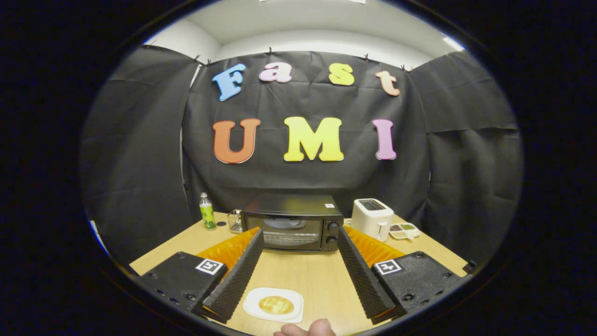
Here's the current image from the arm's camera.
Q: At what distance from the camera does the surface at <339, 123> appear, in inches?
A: 34.3 inches
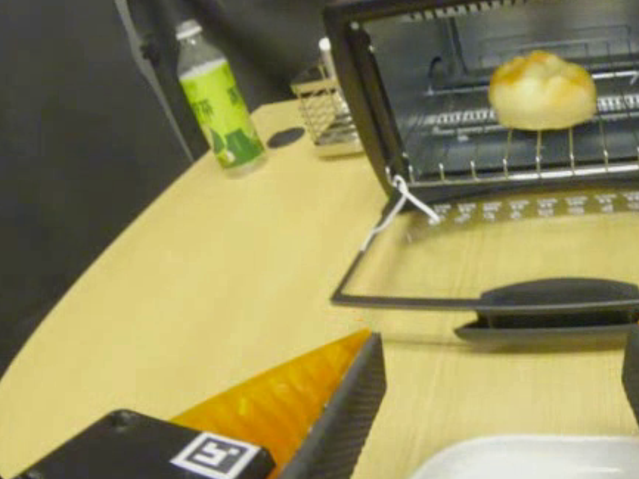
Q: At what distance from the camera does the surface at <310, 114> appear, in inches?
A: 20.0 inches
